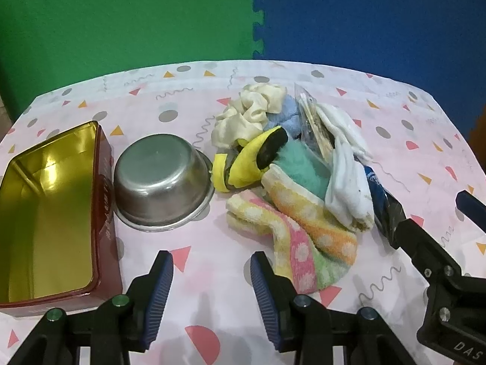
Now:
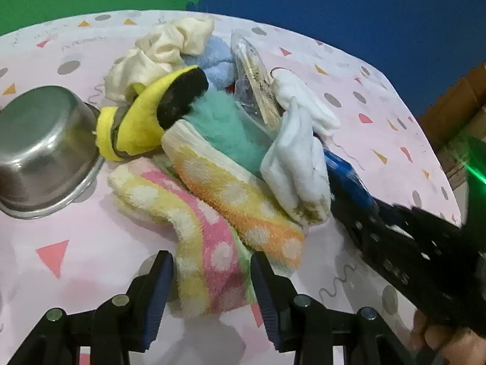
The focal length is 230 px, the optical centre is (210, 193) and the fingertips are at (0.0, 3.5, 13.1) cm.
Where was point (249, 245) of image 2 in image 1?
[319, 247]
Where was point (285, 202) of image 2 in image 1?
[343, 220]
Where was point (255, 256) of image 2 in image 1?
[322, 255]
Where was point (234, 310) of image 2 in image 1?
[310, 292]
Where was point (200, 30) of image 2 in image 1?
[278, 95]
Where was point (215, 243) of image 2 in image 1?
[298, 243]
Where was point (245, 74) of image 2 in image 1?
[307, 120]
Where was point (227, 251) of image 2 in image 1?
[305, 249]
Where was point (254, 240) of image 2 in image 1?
[323, 244]
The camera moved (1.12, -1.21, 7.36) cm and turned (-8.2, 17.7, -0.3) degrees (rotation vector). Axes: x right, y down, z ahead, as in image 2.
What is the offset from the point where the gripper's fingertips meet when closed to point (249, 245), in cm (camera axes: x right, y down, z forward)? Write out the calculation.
In image 1: (319, 247)
Lens distortion: too large to triangulate
Depth ≈ 14.1 cm
Right of the camera = (x − centre x) × depth / focal length = (249 − 210) × 14.1 / 230 = 2.4 cm
Down from the camera = (y − centre y) × depth / focal length = (245 − 193) × 14.1 / 230 = 3.2 cm
Offset = (right, down, depth) − fingertips = (2.4, 3.2, 14.1) − (0.0, 3.5, 13.1) = (2.4, -0.3, 1.0) cm
Between the fingers? maybe
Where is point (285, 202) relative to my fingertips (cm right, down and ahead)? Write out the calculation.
In image 1: (343, 220)
Lens distortion: too large to triangulate
Depth ≈ 13.0 cm
Right of the camera ≈ 4.4 cm
Down from the camera ≈ 0.5 cm
Offset = (right, down, depth) − fingertips = (4.4, 0.5, 13.0) − (0.0, 3.5, 13.1) = (4.4, -3.0, -0.1) cm
Between the fingers? no
